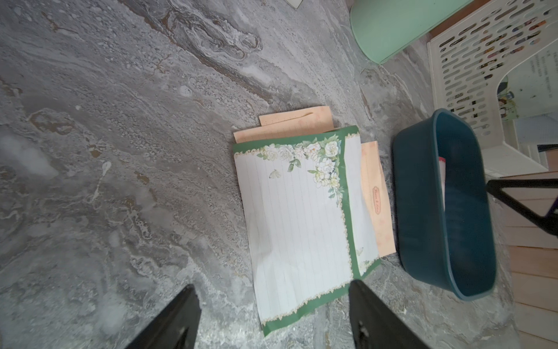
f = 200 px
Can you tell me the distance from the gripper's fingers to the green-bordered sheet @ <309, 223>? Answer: around 113 mm
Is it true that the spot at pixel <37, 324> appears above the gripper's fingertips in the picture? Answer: no
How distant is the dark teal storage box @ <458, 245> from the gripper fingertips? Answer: around 395 mm
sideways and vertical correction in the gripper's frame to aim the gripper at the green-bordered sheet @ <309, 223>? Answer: right 36 mm, then down 43 mm
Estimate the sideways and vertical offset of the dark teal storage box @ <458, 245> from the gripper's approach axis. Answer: right 312 mm, then down 155 mm
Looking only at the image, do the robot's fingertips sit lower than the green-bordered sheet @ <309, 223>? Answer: yes
